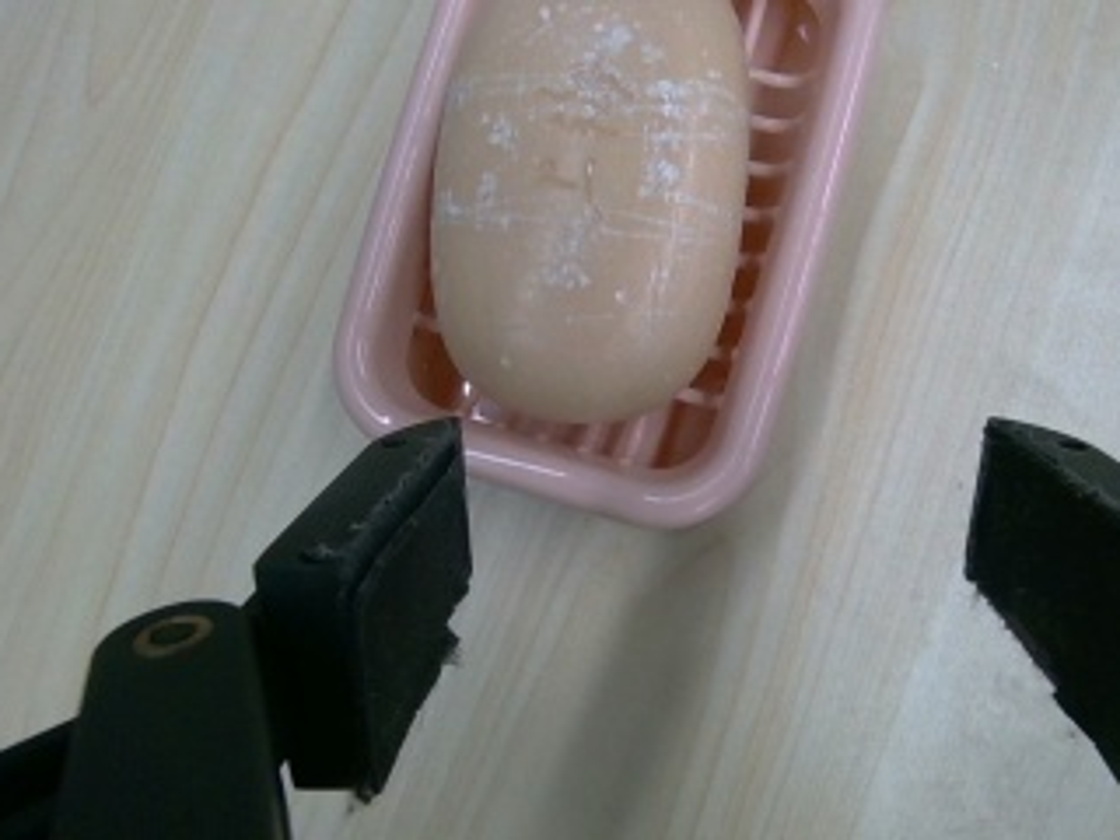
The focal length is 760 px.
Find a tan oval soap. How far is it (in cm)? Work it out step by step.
Position in the image: (589, 166)
Edge pixels: (435, 211), (740, 211)
Apparent size = 740 − 435 = 305 px
Physical size ≈ 5.5 cm
Distance = focal length × physical size ÷ apparent size = 760 × 5.5 ÷ 305 = 13.7 cm
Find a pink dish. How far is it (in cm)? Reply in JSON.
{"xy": [656, 467], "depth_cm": 14.9}
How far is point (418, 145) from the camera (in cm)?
14.9
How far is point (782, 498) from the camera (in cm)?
16.8
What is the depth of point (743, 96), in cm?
13.7
